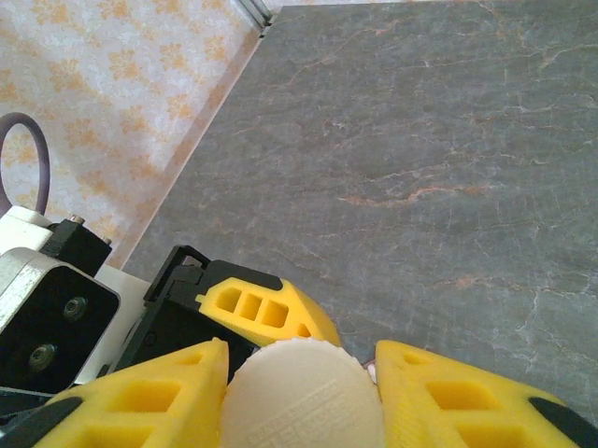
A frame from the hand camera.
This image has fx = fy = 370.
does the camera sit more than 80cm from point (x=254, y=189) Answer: no
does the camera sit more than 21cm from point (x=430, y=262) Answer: yes
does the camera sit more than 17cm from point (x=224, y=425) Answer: no
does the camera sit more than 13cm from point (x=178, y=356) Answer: no
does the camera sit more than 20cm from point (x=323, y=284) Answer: yes
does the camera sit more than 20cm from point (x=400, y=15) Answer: yes
